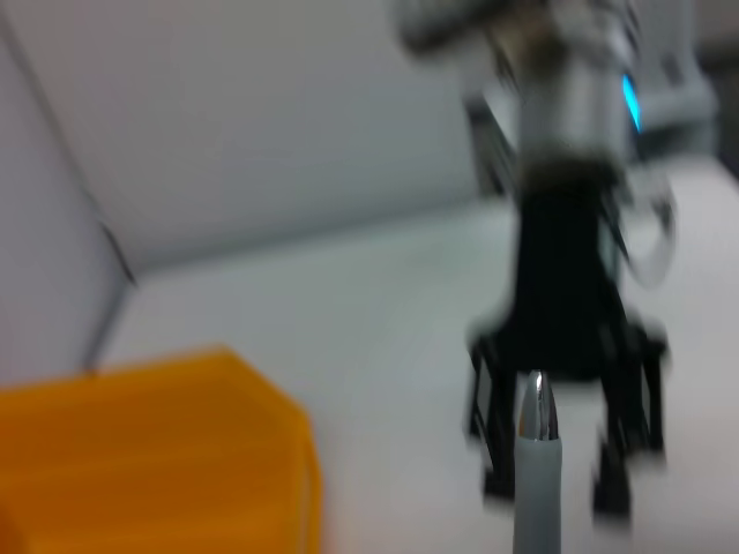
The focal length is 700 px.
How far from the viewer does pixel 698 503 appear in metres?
0.388

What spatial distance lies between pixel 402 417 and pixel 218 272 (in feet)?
0.948

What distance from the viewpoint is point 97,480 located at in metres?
0.430

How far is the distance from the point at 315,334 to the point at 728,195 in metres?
0.369

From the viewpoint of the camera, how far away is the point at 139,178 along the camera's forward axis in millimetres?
712

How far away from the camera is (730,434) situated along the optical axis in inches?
16.46

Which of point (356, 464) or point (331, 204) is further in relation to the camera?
point (331, 204)

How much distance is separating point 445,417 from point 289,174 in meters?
0.332

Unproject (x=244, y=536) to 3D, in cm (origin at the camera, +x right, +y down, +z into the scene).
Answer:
(-7.1, 15.6, 42.9)

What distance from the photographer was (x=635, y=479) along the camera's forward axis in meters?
0.408

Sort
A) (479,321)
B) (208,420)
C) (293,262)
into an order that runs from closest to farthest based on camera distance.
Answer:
(208,420) < (479,321) < (293,262)

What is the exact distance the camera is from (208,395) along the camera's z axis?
40.6cm

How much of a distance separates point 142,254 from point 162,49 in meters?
0.225

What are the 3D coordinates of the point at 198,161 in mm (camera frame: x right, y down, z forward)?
(-162, -118, 700)

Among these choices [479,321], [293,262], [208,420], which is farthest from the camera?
[293,262]

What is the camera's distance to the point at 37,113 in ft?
2.147

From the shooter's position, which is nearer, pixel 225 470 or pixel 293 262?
pixel 225 470

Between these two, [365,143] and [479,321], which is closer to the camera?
[479,321]

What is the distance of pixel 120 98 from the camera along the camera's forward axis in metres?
0.661

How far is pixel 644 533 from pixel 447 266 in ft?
0.951

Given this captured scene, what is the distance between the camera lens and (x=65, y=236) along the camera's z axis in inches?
25.84

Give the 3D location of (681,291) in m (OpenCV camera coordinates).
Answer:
(0.236, 0.009, 0.525)

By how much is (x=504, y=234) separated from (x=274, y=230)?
0.247 meters
